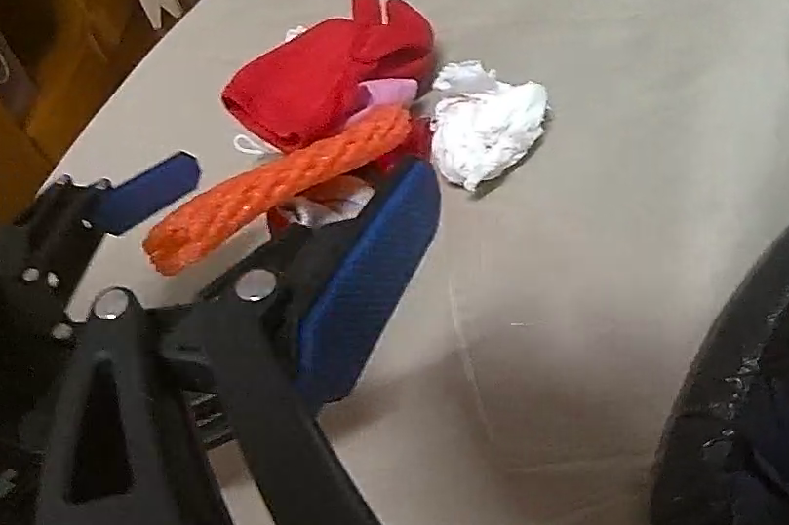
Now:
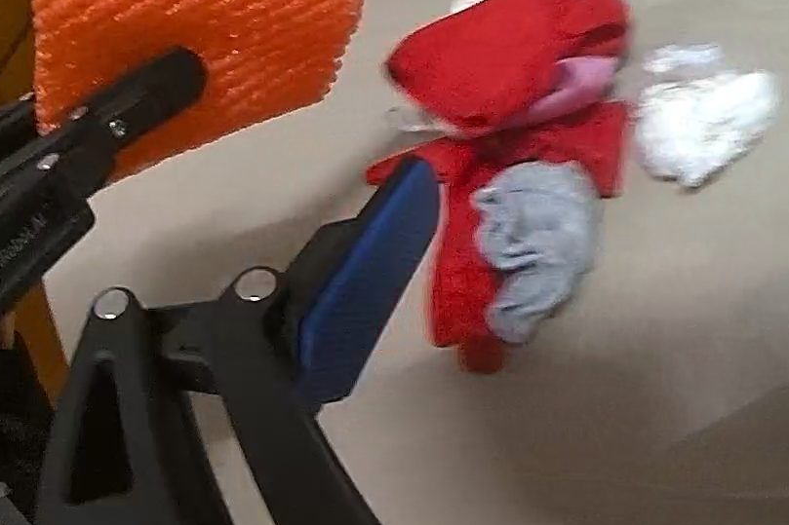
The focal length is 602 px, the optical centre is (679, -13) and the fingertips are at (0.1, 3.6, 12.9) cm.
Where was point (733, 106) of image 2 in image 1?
[507, 116]
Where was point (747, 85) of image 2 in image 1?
[520, 95]
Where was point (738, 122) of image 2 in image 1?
[511, 130]
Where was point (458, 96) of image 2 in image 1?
[277, 120]
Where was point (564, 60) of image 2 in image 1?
[365, 83]
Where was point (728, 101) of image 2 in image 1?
[502, 112]
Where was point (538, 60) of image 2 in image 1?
[342, 84]
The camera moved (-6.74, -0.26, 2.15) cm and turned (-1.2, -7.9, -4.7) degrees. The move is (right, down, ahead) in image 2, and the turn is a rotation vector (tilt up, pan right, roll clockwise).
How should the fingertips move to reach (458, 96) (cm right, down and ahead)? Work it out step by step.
In image 1: (277, 120)
Lens distortion: too large to triangulate
Depth by eye: about 23.6 cm
Right of the camera: about -9.2 cm
Down from the camera: about 4.6 cm
From the fingertips = (right, down, depth) - fingertips = (-9.2, 4.6, 23.6) - (0.1, 3.6, 12.9) = (-9.3, 1.0, 10.7) cm
If I closed now, would that point be between the fingertips? no
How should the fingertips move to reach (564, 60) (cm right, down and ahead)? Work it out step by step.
In image 1: (365, 83)
Lens distortion: too large to triangulate
Depth by eye: about 25.5 cm
Right of the camera: about -5.0 cm
Down from the camera: about 3.2 cm
From the fingertips = (right, down, depth) - fingertips = (-5.0, 3.2, 25.5) - (0.1, 3.6, 12.9) = (-5.1, -0.4, 12.6) cm
If I closed now, would that point be between the fingertips? no
